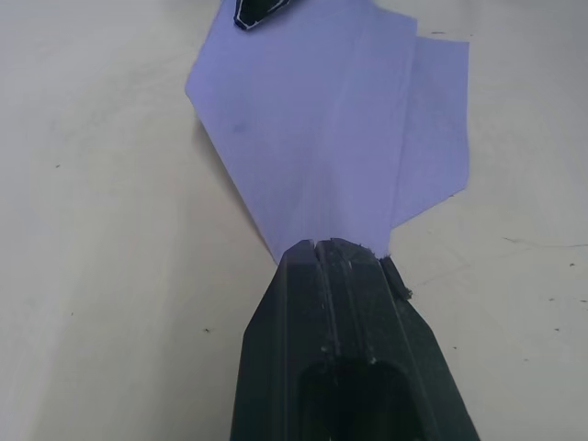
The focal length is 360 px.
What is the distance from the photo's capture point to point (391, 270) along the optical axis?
0.240ft

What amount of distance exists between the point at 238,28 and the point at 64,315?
11.6 cm

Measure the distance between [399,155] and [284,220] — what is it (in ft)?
0.146

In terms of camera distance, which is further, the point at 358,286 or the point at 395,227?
the point at 395,227

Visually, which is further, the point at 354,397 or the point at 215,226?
the point at 215,226

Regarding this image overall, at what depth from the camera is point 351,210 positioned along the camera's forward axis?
11.0cm

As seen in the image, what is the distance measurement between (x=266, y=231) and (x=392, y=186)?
4.3 cm

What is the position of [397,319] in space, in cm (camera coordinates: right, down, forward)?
(1.8, 1.7, 6.2)

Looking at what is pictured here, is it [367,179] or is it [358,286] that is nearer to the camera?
[358,286]

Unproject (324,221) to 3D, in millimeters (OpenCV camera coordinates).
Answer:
(9, 1, 107)

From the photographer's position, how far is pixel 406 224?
0.115m

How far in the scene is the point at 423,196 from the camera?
119 millimetres

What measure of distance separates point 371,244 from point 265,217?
0.109 feet

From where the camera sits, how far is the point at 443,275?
0.111 m

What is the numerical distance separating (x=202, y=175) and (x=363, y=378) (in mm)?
97

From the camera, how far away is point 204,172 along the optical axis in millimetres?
133

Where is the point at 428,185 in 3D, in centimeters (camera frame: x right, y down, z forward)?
(4.5, -1.2, 12.0)

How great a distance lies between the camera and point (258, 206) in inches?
4.47

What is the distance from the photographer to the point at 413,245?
113mm

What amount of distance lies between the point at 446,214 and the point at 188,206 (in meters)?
0.087

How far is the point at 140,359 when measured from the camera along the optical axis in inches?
4.11
